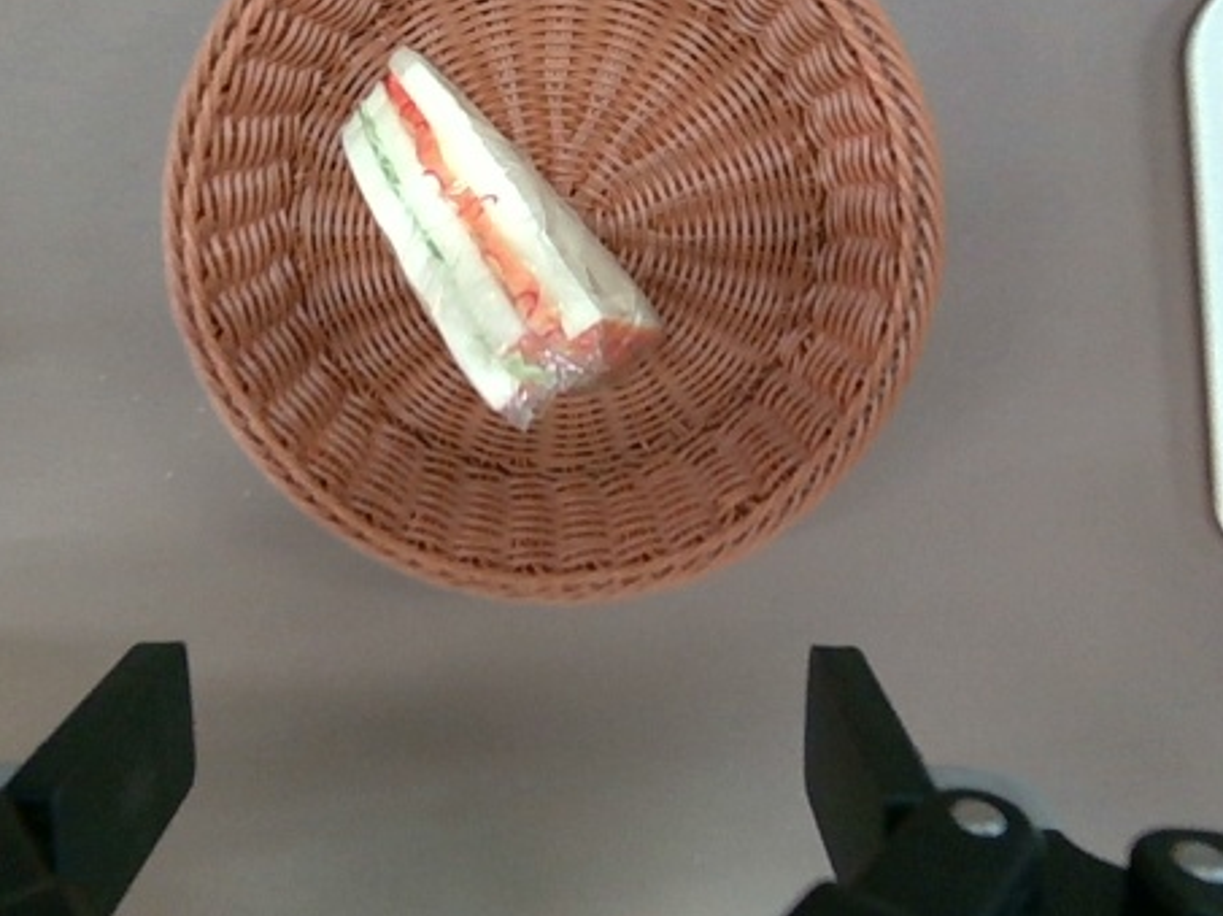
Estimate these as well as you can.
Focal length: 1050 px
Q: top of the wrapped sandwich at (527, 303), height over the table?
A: roughly 134 mm
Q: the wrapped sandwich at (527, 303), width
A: roughly 57 mm
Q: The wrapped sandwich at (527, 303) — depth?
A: roughly 331 mm
